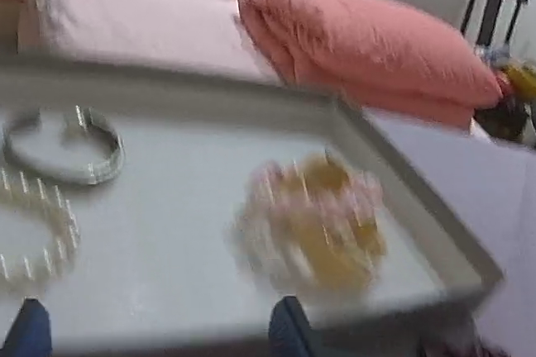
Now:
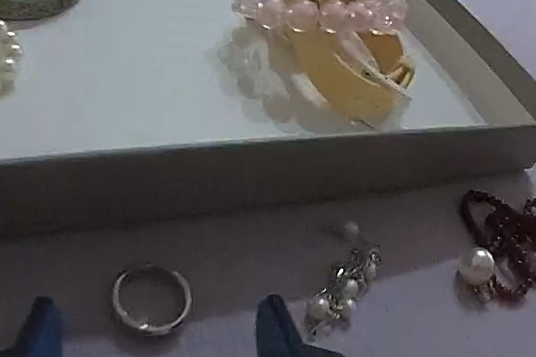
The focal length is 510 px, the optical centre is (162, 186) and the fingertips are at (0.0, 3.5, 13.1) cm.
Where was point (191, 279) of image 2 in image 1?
out of view
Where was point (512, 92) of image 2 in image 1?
[463, 253]
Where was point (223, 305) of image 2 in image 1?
out of view
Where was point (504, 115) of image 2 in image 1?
[456, 274]
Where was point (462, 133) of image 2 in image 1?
[423, 300]
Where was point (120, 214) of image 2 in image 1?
out of view
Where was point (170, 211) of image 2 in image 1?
out of view
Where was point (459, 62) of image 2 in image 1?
[420, 226]
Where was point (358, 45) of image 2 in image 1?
[344, 228]
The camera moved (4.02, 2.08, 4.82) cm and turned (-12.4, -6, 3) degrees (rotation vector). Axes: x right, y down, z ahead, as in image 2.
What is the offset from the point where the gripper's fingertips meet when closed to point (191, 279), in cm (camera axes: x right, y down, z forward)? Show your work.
Match in image 1: out of view, so can't triangulate
Depth by eye ~ 14.2 cm
Right of the camera = (x - centre x) * depth / focal length = (191 - 162) * 14.2 / 510 = 0.8 cm
Down from the camera = (y - centre y) * depth / focal length = (279 - 186) * 14.2 / 510 = 2.6 cm
Offset = (right, down, depth) - fingertips = (0.8, 2.6, 14.2) - (0.0, 3.5, 13.1) = (0.8, -0.9, 1.1) cm
Between the fingers? maybe
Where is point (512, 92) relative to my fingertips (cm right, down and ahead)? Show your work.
Match in image 1: (463, 253)
Lens distortion: too large to triangulate
Depth by eye ~ 20.6 cm
Right of the camera ~ 17.4 cm
Down from the camera ~ -4.7 cm
Offset = (right, down, depth) - fingertips = (17.4, -4.7, 20.6) - (0.0, 3.5, 13.1) = (17.4, -8.2, 7.5) cm
Between the fingers? no
